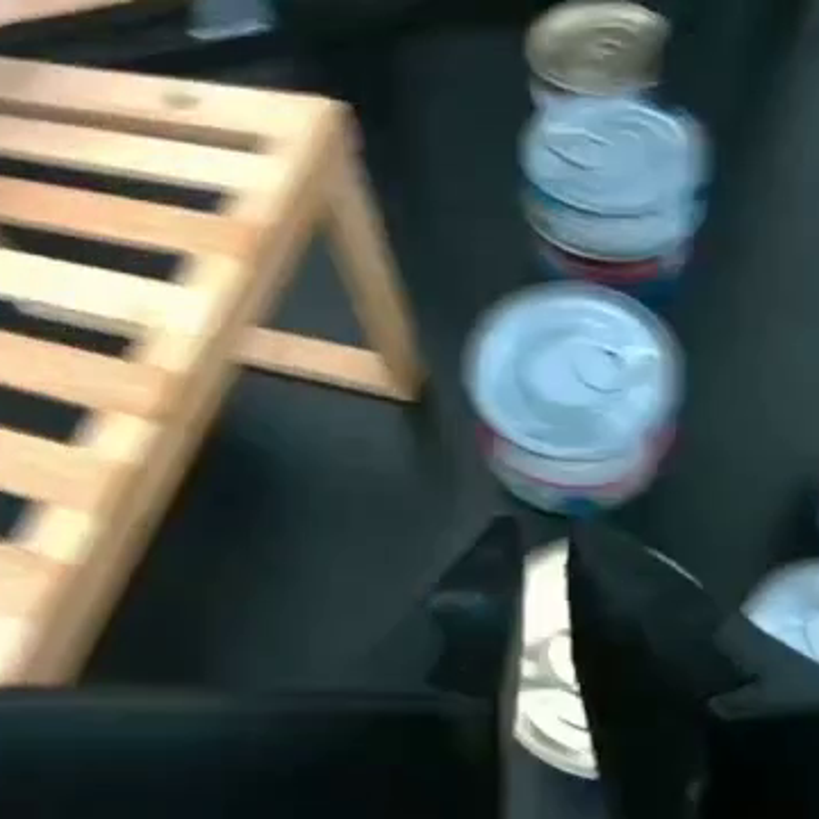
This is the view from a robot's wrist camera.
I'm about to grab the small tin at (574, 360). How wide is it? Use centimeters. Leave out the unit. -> 8.3
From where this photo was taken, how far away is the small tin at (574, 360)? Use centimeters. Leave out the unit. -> 30.8
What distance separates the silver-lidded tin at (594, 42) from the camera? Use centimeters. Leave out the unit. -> 43.3
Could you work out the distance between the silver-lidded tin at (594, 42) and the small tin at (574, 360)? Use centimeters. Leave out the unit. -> 23.6
